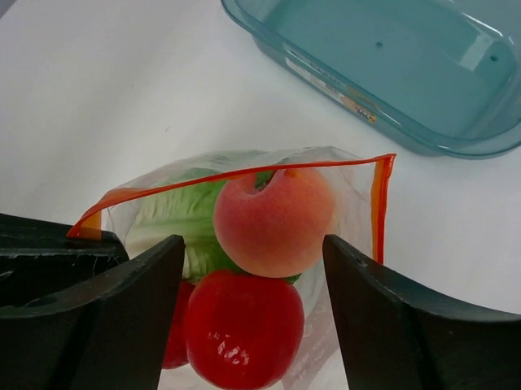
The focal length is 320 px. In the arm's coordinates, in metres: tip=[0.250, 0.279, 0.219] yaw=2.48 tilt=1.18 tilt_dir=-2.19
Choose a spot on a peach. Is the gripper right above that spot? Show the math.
Peach: pixel (272, 225)
Going straight down, the gripper lands at: (258, 249)
Error right in the picture ≈ 0.009 m
Error up in the picture ≈ 0.012 m
Picture right, in the arm's axes = (cos(yaw), sin(yaw)) = (cos(2.48), sin(2.48)) = (-0.789, 0.614)
Picture up, in the arm's axes = (-sin(yaw), cos(yaw)) = (-0.614, -0.789)
Move = error right × picture right + error up × picture up = 0.009 × (-0.789, 0.614) + 0.012 × (-0.614, -0.789) = (-0.014, -0.004) m
Target = tip + move = (0.250, 0.279) + (-0.014, -0.004) = (0.236, 0.275) m
Distance to move = √((-0.014)² + (-0.004)²) = 0.015 m
Lined up (within 0.02 m)? 0.015 < 0.02, so yes
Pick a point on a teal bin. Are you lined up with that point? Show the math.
Teal bin: pixel (426, 69)
Going straight down, the gripper lands at: (258, 249)
Error right in the picture ≈ 0.186 m
Error up in the picture ≈ 0.236 m
Picture right, in the arm's axes = (cos(yaw), sin(yaw)) = (cos(2.48), sin(2.48)) = (-0.789, 0.614)
Picture up, in the arm's axes = (-sin(yaw), cos(yaw)) = (-0.614, -0.789)
Move = error right × picture right + error up × picture up = 0.186 × (-0.789, 0.614) + 0.236 × (-0.614, -0.789) = (-0.292, -0.072) m
Target = tip + move = (0.250, 0.279) + (-0.292, -0.072) = (-0.042, 0.207) m
Distance to move = √((-0.292)² + (-0.072)²) = 0.301 m
Lined up (within 0.02 m)? 0.301 ≥ 0.02, so no
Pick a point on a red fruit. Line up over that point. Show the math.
Red fruit: pixel (242, 325)
Going straight down, the gripper lands at: (258, 249)
Error right in the picture ≈ -0.010 m
Error up in the picture ≈ -0.041 m
Picture right, in the arm's axes = (cos(yaw), sin(yaw)) = (cos(2.48), sin(2.48)) = (-0.789, 0.614)
Picture up, in the arm's axes = (-sin(yaw), cos(yaw)) = (-0.614, -0.789)
Move = error right × picture right + error up × picture up = -0.010 × (-0.789, 0.614) + (-0.041) × (-0.614, -0.789) = (0.033, 0.026) m
Target = tip + move = (0.250, 0.279) + (0.033, 0.026) = (0.283, 0.305) m
Distance to move = √(0.033² + 0.026²) = 0.042 m
Already lined up (within 0.02 m)? 0.042 ≥ 0.02, so no
